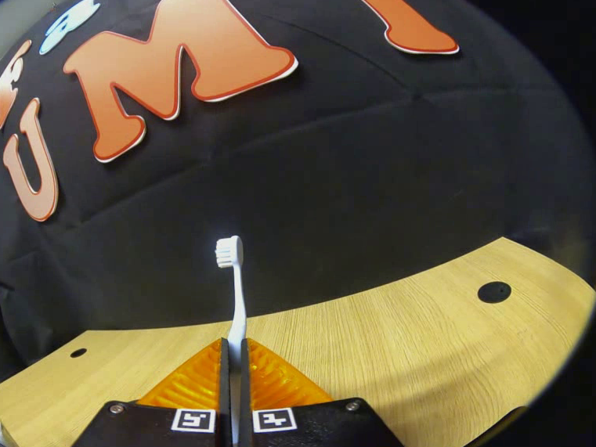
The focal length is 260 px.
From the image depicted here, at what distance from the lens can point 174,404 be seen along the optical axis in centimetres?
6.4

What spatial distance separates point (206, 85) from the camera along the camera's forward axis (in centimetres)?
33.3

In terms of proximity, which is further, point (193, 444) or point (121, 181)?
point (121, 181)

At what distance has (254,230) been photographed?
1.312 feet

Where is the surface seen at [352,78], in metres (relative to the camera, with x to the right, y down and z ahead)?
(0.102, -0.249, 0.335)

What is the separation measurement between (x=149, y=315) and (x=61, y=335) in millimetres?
412

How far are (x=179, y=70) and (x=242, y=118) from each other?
0.148 m

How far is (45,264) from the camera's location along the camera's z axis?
1.490 feet

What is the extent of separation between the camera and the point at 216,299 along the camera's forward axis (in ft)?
1.437

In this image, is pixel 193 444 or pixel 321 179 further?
pixel 321 179

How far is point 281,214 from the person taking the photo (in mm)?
393

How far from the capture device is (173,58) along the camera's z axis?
1.027ft

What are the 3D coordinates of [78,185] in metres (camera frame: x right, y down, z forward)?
(-0.428, -0.105, 0.379)

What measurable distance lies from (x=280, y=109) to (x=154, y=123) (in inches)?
8.08

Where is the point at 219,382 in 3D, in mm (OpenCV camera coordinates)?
(-29, 76, 86)

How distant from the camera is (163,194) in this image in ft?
1.263

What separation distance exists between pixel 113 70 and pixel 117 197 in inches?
11.58

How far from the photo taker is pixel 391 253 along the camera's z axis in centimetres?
40.7

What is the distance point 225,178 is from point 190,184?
0.060 metres

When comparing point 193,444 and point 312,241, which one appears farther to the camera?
point 312,241

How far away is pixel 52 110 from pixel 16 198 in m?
0.335
